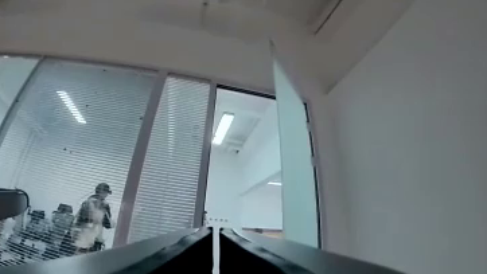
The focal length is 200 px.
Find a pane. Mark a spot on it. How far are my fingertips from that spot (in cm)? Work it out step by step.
Where the fingertips would meet: pixel (207, 221), depth ≈ 10.7 cm
Pane: pixel (164, 203), depth ≈ 119.9 cm
Ahead = object depth - fingertip depth = 119.9 - 10.7 = 109.2 cm
Right of the fingertips ≈ -33.9 cm
Down from the fingertips ≈ 43.1 cm
Total distance = √(ahead² + right² + down²) = √(109.2² + (-33.9)² + 43.1²) = 122.2 cm
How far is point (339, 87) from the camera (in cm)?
175.4
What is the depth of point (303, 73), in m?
2.022
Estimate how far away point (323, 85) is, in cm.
200.3
